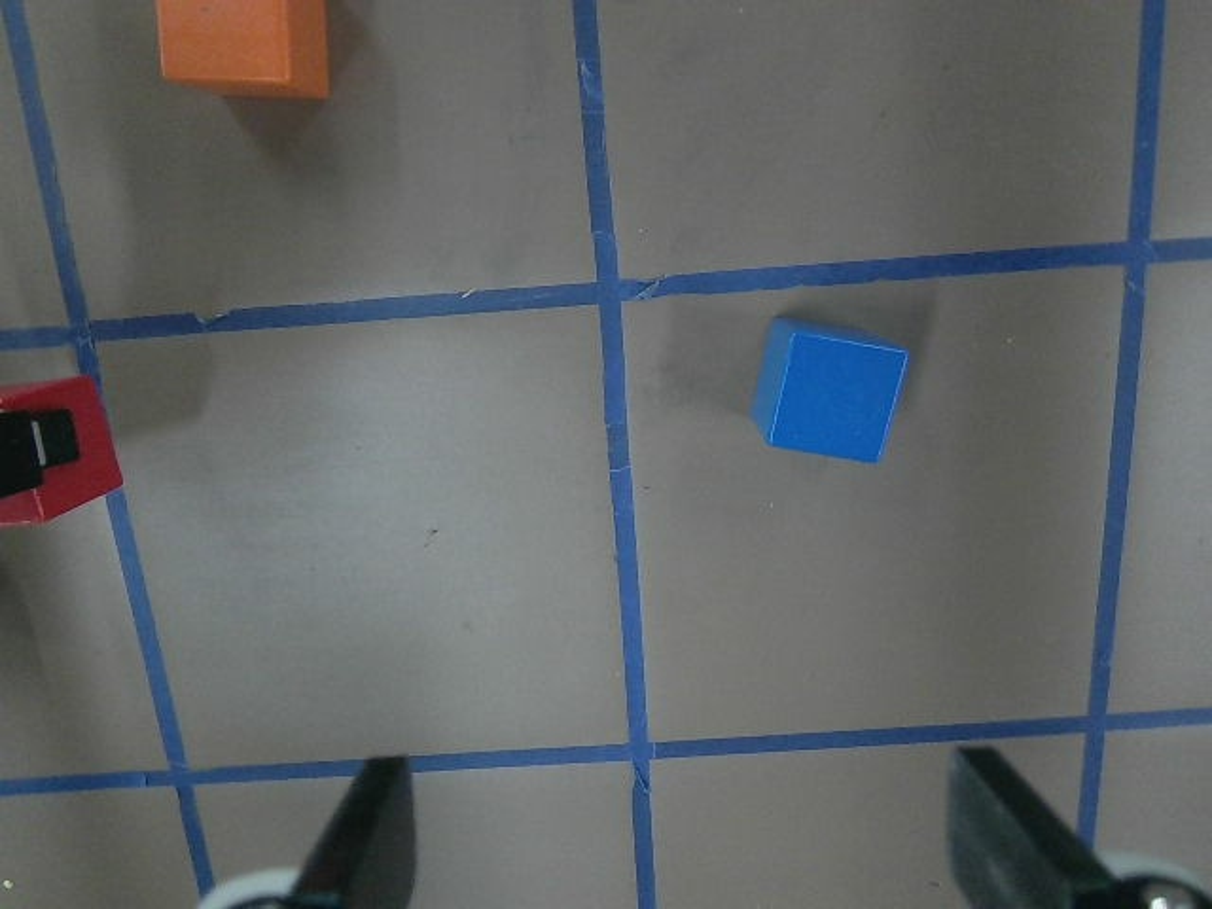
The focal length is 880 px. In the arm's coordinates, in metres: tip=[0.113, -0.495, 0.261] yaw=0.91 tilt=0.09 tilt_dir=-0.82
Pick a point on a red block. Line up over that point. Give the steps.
Red block: at (82, 481)
Spot straight below the gripper: (643, 465)
Gap right in the picture ≈ -0.232 m
Gap up in the picture ≈ 0.010 m
Picture right, in the arm's axes = (cos(yaw), sin(yaw)) = (cos(0.91), sin(0.91)) = (0.614, 0.790)
Picture up, in the arm's axes = (-sin(yaw), cos(yaw)) = (-0.790, 0.614)
Move = gap right * picture right + gap up * picture up = -0.232 * (0.614, 0.790) + 0.010 * (-0.790, 0.614) = (-0.150, -0.177) m
Goal = tip + move = (0.113, -0.495) + (-0.150, -0.177) = (-0.037, -0.672) m
Distance to move = sqrt((-0.150)^2 + (-0.177)^2) = 0.232 m
Lined up before the move (within 0.02 m)? 0.232 >= 0.02, so no
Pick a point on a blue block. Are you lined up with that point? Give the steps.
Blue block: at (826, 396)
Spot straight below the gripper: (643, 465)
Gap right in the picture ≈ 0.075 m
Gap up in the picture ≈ 0.038 m
Picture right, in the arm's axes = (cos(yaw), sin(yaw)) = (cos(0.91), sin(0.91)) = (0.614, 0.790)
Picture up, in the arm's axes = (-sin(yaw), cos(yaw)) = (-0.790, 0.614)
Move = gap right * picture right + gap up * picture up = 0.075 * (0.614, 0.790) + 0.038 * (-0.790, 0.614) = (0.016, 0.083) m
Goal = tip + move = (0.113, -0.495) + (0.016, 0.083) = (0.129, -0.412) m
Distance to move = sqrt(0.016^2 + 0.083^2) = 0.085 m
Lined up (within 0.02 m)? 0.085 >= 0.02, so no
